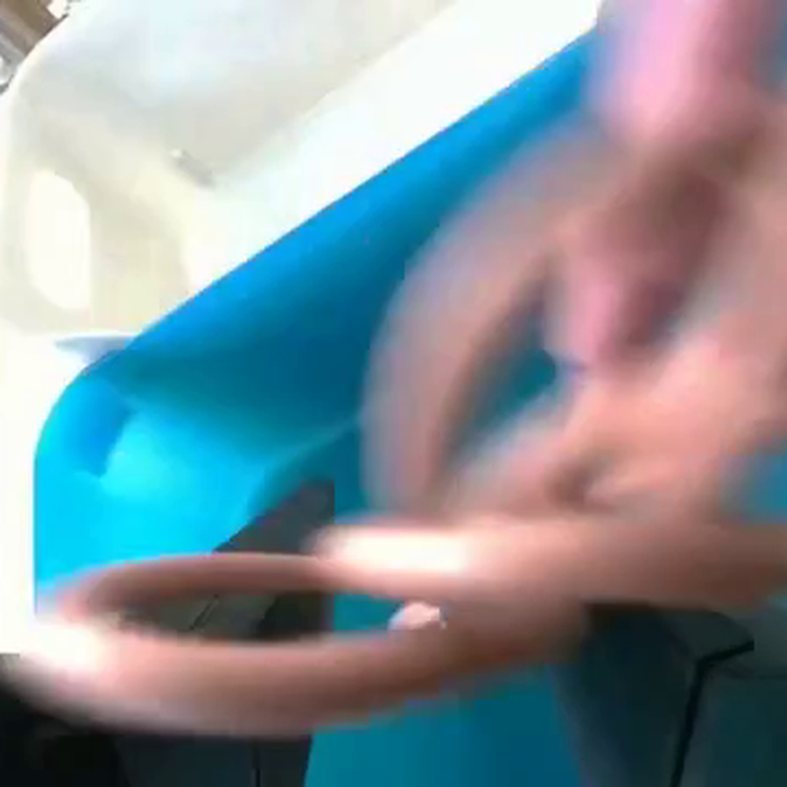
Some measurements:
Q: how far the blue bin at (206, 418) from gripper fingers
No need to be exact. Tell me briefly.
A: The gap is 10 cm.
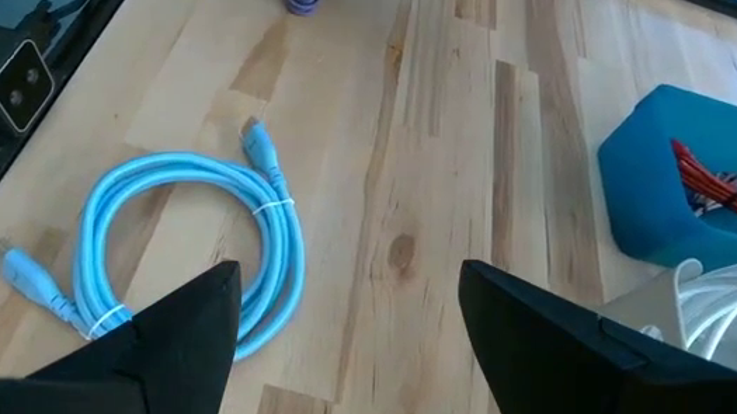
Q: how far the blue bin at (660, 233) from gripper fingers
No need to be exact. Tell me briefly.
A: The gap is 30 cm.
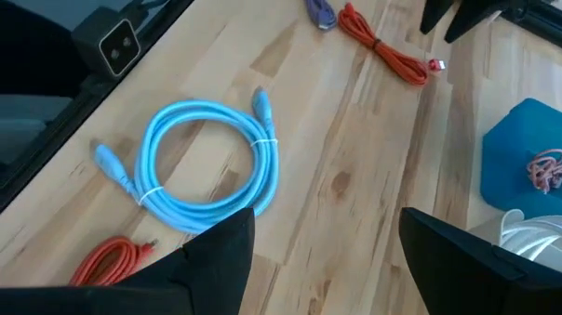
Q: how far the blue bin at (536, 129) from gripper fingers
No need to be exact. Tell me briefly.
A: The gap is 39 cm.
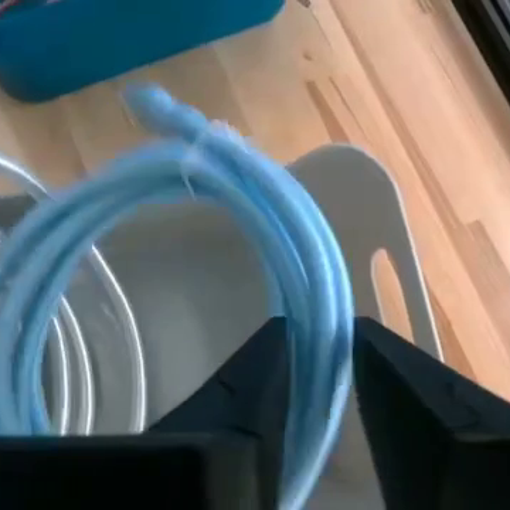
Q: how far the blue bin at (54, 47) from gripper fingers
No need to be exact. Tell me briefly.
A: The gap is 18 cm.
